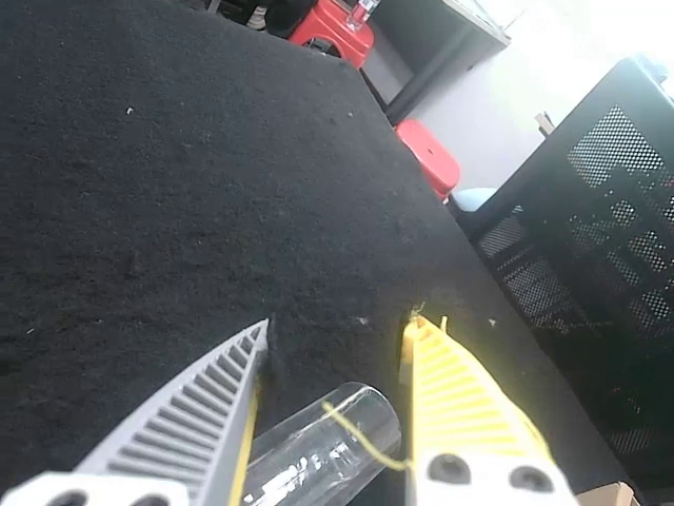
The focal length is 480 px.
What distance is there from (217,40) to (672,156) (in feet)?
1.389

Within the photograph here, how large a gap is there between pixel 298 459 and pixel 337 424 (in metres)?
0.025

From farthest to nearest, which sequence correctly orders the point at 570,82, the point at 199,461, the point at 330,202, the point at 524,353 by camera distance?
1. the point at 570,82
2. the point at 524,353
3. the point at 330,202
4. the point at 199,461

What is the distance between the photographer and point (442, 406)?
98 mm

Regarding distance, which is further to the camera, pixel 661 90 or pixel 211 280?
pixel 661 90

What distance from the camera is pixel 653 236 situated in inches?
18.95

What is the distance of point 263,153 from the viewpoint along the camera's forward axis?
1.074 ft

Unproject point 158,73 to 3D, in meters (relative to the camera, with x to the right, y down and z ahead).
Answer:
(-0.106, -0.110, 0.306)

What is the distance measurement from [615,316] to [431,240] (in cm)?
26.7

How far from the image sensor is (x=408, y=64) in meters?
1.533

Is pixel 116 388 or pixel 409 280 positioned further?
pixel 409 280

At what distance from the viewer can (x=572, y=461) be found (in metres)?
0.350

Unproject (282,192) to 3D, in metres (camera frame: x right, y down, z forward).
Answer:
(-0.028, -0.036, 0.316)

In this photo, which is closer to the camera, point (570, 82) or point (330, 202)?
point (330, 202)

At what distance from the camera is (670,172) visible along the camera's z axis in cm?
45.5

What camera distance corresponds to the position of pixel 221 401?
9.2 cm

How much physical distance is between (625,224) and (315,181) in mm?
351

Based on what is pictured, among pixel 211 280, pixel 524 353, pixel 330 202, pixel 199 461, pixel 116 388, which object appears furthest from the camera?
pixel 524 353

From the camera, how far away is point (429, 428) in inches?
3.66

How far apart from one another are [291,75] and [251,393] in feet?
1.186

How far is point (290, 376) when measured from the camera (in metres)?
0.237

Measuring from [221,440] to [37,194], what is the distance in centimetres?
17.4

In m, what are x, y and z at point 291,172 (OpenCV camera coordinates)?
(-0.024, -0.052, 0.335)
